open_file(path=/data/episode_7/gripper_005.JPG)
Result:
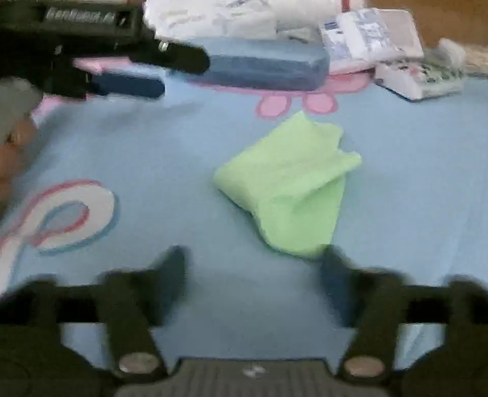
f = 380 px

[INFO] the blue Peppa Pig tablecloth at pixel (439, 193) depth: 0.194 m.
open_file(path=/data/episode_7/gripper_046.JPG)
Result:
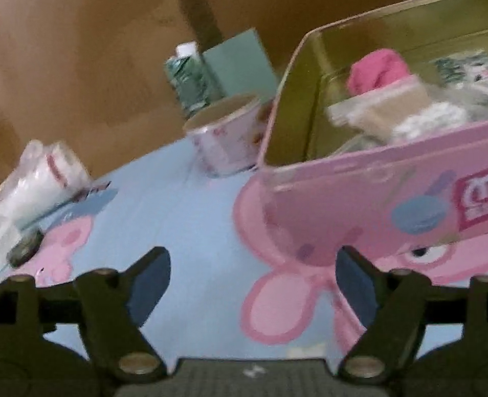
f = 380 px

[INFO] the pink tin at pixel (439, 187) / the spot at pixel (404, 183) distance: 0.018 m.
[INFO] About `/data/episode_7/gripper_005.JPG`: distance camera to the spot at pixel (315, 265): 0.169 m.
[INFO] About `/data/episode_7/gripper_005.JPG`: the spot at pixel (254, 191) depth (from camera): 0.190 m.
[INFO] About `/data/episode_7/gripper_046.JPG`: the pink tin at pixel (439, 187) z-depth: 0.161 m.
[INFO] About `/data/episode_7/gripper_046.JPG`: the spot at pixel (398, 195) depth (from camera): 0.171 m.
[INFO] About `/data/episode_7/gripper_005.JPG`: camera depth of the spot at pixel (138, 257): 0.181 m.
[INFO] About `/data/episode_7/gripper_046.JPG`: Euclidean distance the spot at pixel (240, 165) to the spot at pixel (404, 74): 0.168 m.
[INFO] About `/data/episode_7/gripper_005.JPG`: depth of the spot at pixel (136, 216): 0.204 m.
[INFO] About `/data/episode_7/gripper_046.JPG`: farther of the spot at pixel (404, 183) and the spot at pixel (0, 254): The spot at pixel (0, 254).
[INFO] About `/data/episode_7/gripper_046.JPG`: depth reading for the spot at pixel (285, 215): 0.198 m.
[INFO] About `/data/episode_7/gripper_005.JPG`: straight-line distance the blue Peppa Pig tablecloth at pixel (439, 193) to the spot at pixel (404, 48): 0.194 m.
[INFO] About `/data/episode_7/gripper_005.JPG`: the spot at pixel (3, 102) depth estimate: 0.176 m.
